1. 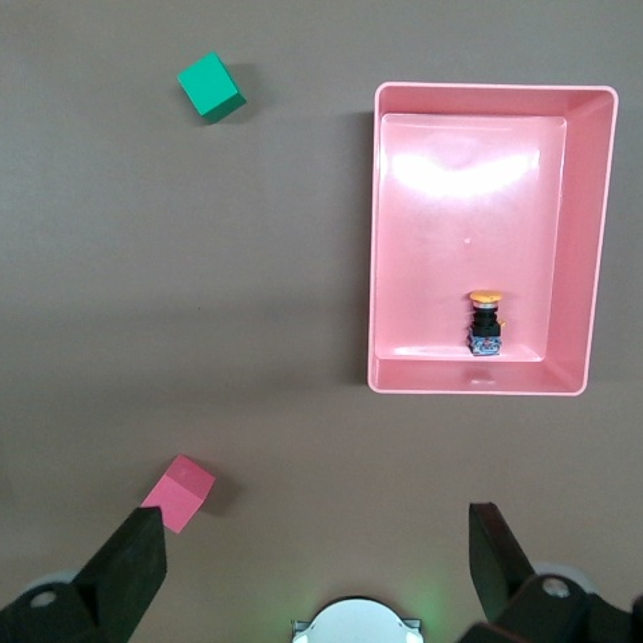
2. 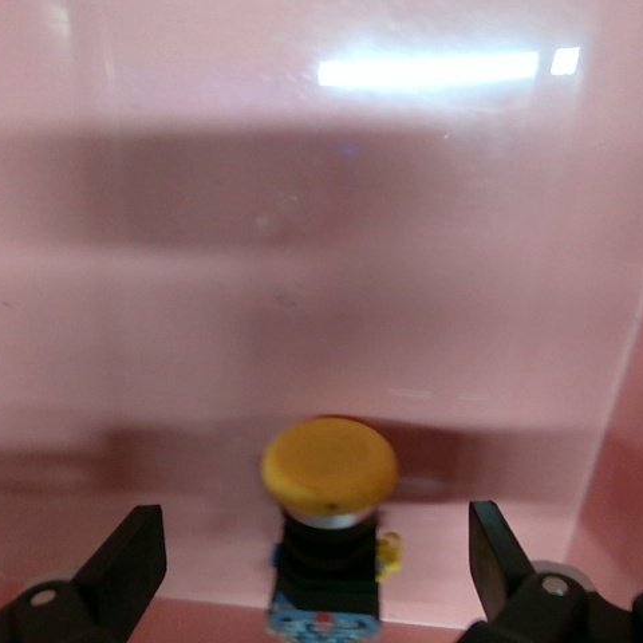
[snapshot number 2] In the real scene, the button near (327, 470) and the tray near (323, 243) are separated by 6.7 cm, point to point.
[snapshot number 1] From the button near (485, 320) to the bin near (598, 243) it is 15.3 cm.
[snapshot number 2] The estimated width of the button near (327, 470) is 4.1 cm.
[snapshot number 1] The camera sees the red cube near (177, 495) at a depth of 64.2 cm.
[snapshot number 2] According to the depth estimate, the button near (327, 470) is 15.3 cm from the camera.
